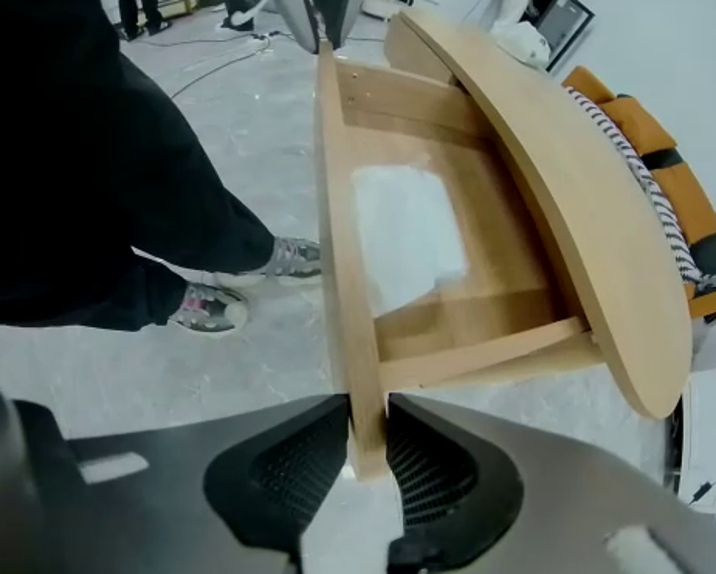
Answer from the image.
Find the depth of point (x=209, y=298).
44.7 centimeters
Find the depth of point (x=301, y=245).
51.5 centimeters
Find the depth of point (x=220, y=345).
48.1 centimeters
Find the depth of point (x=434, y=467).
7.1 centimeters
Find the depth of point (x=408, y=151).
23.1 centimeters
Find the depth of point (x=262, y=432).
6.8 centimeters
